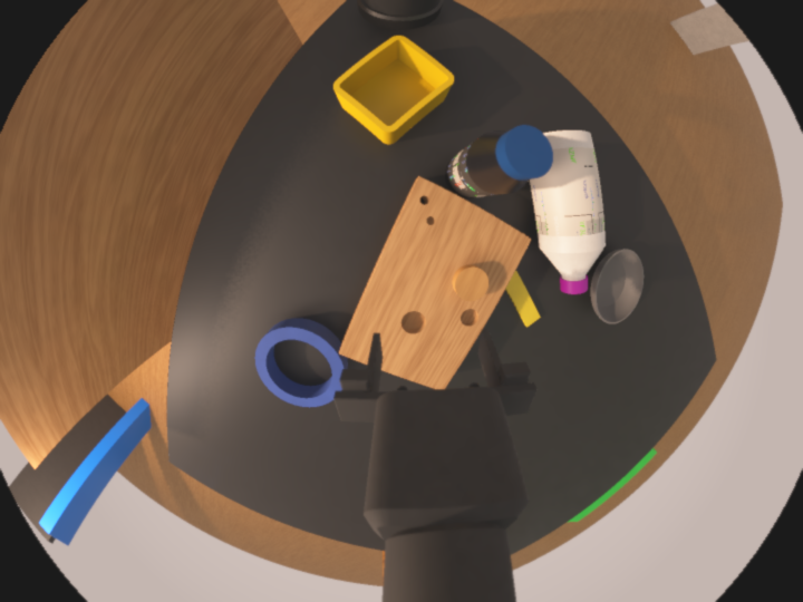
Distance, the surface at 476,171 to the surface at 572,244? 114 millimetres
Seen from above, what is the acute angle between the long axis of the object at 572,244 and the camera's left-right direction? 77 deg
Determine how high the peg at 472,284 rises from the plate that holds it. 11 millimetres
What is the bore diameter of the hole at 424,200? 8 millimetres
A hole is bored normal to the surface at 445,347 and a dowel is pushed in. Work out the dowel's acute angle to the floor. 90 deg
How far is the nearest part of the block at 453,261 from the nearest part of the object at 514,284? 6 millimetres
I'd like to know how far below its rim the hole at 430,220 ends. 4 millimetres
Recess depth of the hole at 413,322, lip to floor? 10 millimetres
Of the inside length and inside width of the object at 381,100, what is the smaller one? 59 millimetres
